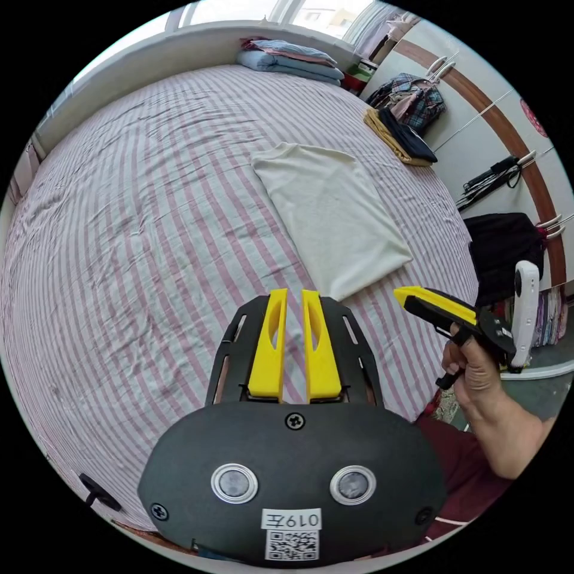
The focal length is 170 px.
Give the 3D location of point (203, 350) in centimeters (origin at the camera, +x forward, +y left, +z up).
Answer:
(19.9, 11.5, -8.1)

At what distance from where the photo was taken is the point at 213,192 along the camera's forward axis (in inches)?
9.19

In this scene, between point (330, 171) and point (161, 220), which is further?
point (330, 171)

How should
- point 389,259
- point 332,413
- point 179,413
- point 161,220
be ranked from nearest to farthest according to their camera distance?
1. point 332,413
2. point 179,413
3. point 161,220
4. point 389,259

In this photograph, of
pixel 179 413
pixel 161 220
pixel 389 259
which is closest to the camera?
pixel 179 413

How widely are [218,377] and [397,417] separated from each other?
7.5 cm

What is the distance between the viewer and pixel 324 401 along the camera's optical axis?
60 millimetres

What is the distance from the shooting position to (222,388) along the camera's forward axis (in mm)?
61

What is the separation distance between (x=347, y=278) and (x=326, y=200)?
0.144 m

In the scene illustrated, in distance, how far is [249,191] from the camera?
0.802 feet

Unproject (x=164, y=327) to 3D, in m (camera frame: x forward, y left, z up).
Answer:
(0.189, 0.172, -0.052)

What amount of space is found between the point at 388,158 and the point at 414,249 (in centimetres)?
34.1

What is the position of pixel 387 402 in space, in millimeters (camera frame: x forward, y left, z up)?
(246, -188, -214)

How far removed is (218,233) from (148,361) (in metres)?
0.212

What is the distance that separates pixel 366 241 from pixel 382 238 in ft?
0.138

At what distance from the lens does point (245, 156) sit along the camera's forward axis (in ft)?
0.836

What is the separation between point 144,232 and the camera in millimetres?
198

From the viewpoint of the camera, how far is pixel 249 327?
0.090m

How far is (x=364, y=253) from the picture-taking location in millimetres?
262

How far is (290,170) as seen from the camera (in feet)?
0.849

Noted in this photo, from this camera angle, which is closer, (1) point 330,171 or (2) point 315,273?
(2) point 315,273

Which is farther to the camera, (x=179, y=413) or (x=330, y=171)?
(x=330, y=171)

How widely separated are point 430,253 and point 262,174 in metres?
0.449
